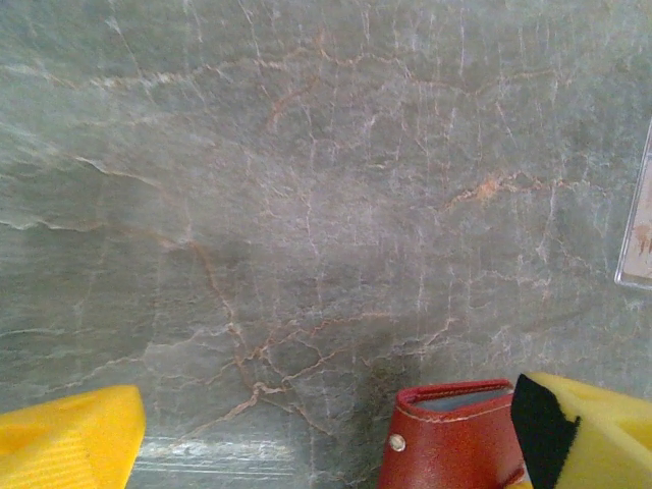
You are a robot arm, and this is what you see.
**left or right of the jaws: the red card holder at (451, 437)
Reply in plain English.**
To grasp the red card holder at (451, 437), the jaws have to slide right.

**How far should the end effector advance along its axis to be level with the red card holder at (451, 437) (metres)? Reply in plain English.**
In the gripper's forward direction, the gap from the tips to the red card holder at (451, 437) measures 0.033 metres.

